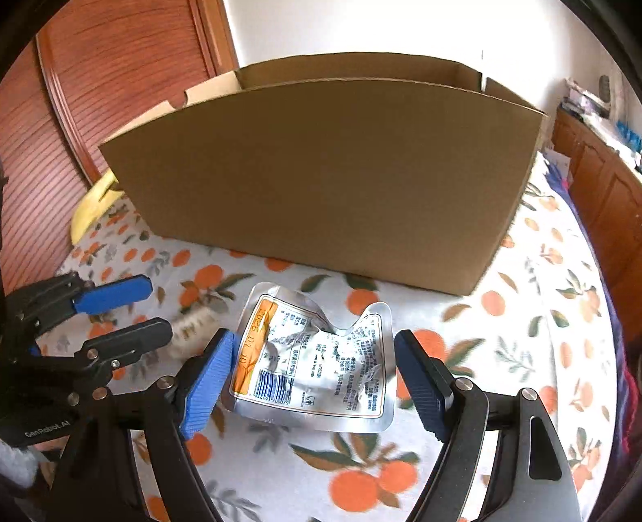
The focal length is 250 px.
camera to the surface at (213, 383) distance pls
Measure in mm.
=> 82 millimeters, roughly.
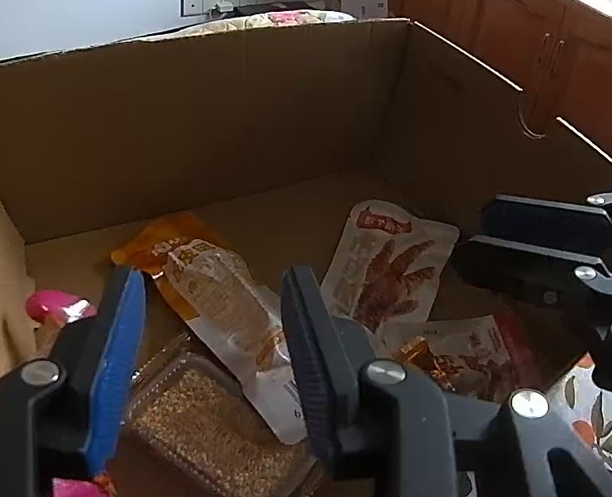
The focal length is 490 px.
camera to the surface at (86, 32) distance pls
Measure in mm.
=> 1634 millimeters, roughly.
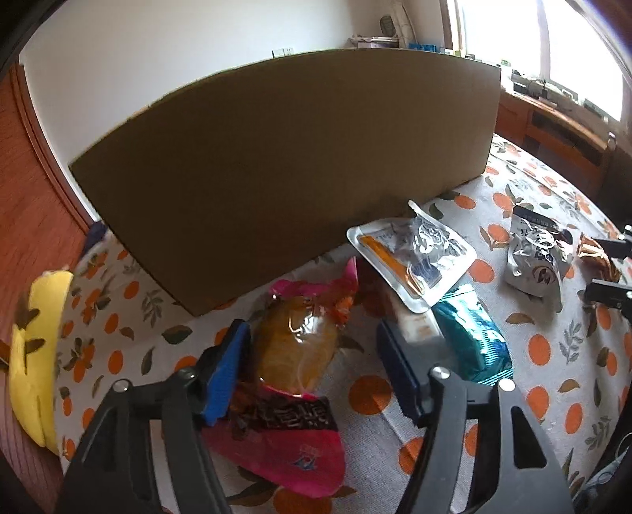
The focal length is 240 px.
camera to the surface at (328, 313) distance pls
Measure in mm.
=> 106 millimeters, roughly.
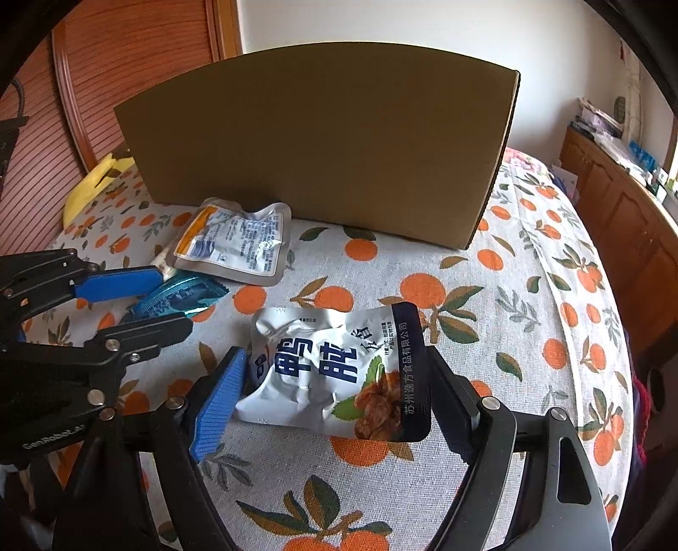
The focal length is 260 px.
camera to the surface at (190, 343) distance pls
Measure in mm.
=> 129 millimeters, roughly.
